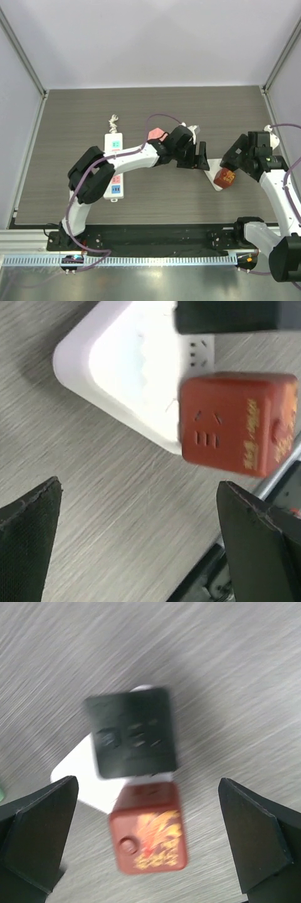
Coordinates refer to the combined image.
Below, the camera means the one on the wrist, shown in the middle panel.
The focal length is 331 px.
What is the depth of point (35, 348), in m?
0.185
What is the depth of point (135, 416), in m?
0.188
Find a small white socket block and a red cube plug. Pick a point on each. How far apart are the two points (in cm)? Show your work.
Small white socket block: at (132, 369), depth ≈ 17.5 cm
Red cube plug: at (241, 423), depth ≈ 18.4 cm
Difference across the image ≈ 6.6 cm
Depth difference = 18.4 - 17.5 = 0.9 cm
Distance = √(difference across the image² + depth difference²) = √(6.6² + 0.9²) = 6.7 cm
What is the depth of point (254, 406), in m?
0.178
